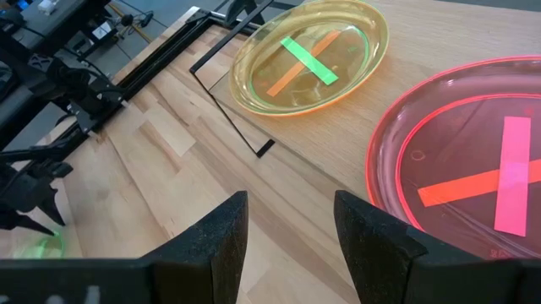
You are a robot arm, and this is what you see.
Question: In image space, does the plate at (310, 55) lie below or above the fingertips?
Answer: Above

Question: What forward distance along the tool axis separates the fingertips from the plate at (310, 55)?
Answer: Approximately 19.5 centimetres

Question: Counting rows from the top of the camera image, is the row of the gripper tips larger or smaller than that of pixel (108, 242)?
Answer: Smaller

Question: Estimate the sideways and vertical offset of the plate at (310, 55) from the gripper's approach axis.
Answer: Right 3.1 centimetres, up 5.3 centimetres

